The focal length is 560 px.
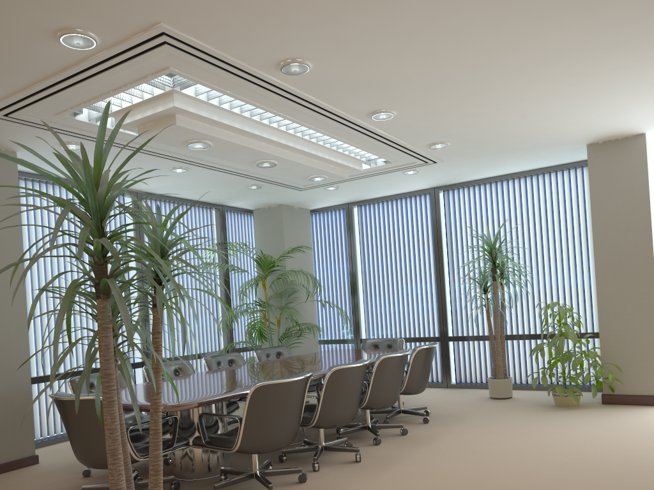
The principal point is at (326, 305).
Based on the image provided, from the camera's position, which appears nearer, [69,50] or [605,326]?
[69,50]

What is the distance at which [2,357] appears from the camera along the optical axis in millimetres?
5261

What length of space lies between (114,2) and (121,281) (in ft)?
6.10

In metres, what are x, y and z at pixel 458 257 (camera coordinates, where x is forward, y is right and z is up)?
(8.50, 1.98, 0.72)

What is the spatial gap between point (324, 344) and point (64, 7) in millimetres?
7337

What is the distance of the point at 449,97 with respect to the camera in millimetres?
4773

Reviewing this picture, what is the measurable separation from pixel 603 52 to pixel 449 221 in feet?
14.9

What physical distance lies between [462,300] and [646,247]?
273 cm

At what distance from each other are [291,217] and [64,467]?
17.3 feet

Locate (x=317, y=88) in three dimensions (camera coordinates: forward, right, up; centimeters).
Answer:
(438, -8, 168)

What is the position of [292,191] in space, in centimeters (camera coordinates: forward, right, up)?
(815, -50, 164)

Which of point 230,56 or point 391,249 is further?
point 391,249

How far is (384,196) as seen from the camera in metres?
8.94

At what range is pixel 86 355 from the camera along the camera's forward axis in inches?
72.6

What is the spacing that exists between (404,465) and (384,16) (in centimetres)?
330

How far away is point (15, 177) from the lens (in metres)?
5.45

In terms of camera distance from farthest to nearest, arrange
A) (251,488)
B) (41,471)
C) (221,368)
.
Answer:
(221,368) > (41,471) > (251,488)

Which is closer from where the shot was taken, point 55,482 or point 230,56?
point 230,56

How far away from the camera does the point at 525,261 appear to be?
796 centimetres

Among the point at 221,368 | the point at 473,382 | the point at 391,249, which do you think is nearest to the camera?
the point at 221,368

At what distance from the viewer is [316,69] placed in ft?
13.3

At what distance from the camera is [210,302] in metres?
8.62

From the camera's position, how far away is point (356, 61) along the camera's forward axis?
3.94m
